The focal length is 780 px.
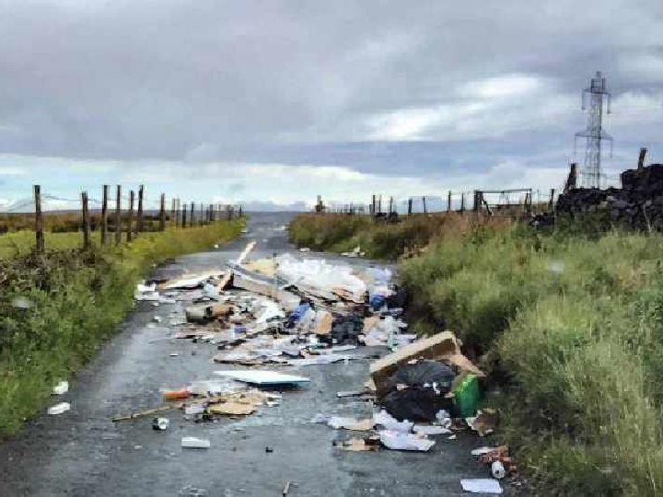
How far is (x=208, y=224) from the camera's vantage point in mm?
56443

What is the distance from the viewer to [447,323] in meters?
10.3

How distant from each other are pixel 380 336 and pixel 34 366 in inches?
198

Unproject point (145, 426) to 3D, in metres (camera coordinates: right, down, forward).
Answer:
(-1.67, 1.60, 6.93)

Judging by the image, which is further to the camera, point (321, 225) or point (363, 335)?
point (321, 225)

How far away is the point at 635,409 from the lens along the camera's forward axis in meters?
5.14

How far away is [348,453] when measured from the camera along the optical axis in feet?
20.6

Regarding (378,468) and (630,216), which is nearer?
(378,468)

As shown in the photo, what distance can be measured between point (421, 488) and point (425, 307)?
670 centimetres

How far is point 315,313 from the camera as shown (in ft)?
41.2

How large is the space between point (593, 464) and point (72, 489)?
11.4 ft

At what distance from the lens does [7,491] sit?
5244 millimetres

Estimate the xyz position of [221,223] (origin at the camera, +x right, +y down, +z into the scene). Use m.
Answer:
(-7.62, -1.75, 53.69)

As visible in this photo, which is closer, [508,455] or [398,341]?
[508,455]

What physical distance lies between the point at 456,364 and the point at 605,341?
1.86 m

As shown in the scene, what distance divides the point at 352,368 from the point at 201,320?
3.88 m

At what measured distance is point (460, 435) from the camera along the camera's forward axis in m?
6.82

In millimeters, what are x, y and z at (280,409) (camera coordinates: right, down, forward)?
(-505, 1584, 7665)

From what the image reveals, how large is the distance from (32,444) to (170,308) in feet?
26.2

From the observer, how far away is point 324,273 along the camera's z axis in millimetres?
15720

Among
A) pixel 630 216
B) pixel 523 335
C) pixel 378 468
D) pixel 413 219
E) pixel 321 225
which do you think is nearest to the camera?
pixel 378 468

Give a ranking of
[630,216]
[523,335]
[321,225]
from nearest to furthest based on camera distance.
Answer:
1. [523,335]
2. [630,216]
3. [321,225]

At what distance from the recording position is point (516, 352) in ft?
23.4
